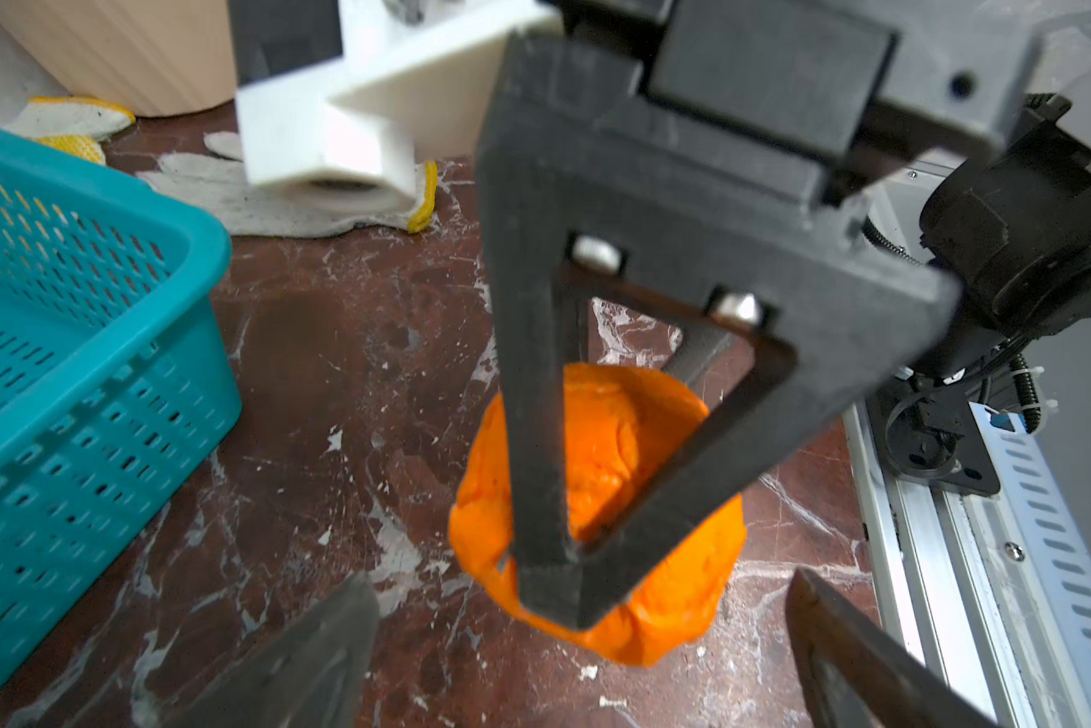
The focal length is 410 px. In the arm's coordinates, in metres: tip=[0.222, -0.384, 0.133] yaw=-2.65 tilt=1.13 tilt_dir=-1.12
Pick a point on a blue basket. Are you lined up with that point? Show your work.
Blue basket: at (95, 464)
Spot straight below the gripper: (579, 592)
Offset right in the image ~ -0.179 m
Offset up in the image ~ 0.048 m
Image right, in the arm's axes = (cos(yaw), sin(yaw)) = (cos(-2.65), sin(-2.65)) = (-0.882, -0.472)
Image up, in the arm's axes = (-sin(yaw), cos(yaw)) = (0.472, -0.882)
Move = offset right * image right + offset up * image up = -0.179 * (-0.882, -0.472) + 0.048 * (0.472, -0.882) = (0.181, 0.042) m
Target = tip + move = (0.222, -0.384) + (0.181, 0.042) = (0.403, -0.342) m
Distance to move = sqrt(0.181**2 + 0.042**2) = 0.186 m
Lined up (within 0.02 m)? 0.186 >= 0.02, so no
